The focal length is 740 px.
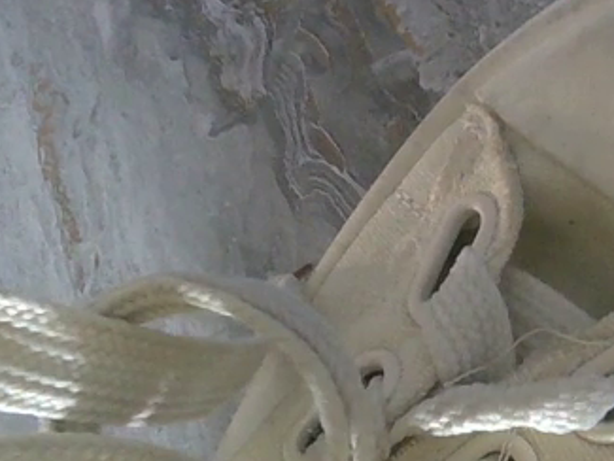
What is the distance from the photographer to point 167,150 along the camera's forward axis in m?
0.237

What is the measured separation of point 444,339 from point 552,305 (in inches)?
0.69

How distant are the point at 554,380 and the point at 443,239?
0.033m

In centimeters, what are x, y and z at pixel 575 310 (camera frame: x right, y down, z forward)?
(4.1, 1.2, 10.9)

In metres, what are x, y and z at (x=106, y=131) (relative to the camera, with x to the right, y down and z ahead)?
(-0.066, -0.033, 0.255)

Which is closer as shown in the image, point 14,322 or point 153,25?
point 14,322

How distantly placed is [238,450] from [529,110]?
0.075 m

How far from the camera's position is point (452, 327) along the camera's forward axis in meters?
0.114

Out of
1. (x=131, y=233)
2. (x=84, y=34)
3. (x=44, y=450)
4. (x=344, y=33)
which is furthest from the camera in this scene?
(x=84, y=34)

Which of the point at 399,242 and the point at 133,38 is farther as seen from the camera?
the point at 133,38

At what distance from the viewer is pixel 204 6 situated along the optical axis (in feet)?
0.761

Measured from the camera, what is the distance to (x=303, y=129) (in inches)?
8.12

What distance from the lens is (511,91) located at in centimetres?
12.1

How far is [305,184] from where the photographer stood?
0.205 m

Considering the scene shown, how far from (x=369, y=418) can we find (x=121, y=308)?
4.0 cm

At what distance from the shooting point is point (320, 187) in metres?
0.201

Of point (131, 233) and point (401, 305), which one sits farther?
point (131, 233)

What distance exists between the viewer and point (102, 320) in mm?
106

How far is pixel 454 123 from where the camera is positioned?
0.131 metres

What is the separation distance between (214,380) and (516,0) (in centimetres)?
11.4

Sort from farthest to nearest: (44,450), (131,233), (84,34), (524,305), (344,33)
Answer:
1. (84,34)
2. (131,233)
3. (344,33)
4. (524,305)
5. (44,450)

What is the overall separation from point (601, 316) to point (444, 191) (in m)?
0.035

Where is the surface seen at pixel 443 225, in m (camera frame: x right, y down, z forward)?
(0.023, -0.001, 0.125)
